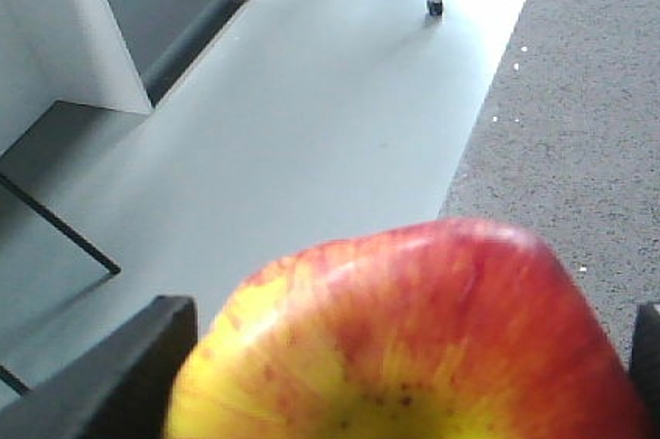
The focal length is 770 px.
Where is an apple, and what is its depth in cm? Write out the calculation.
Pixel: (407, 393)
Edge pixels: (173, 389), (634, 389)
Span in the image = 634 − 173 = 461 px
Real span ≈ 6.1 cm
Depth = focal length × real span / span in the image = 770 × 6.1 / 461 = 10.2 cm
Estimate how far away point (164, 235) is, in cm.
187.8
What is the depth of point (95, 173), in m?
2.061
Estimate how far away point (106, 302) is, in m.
1.745
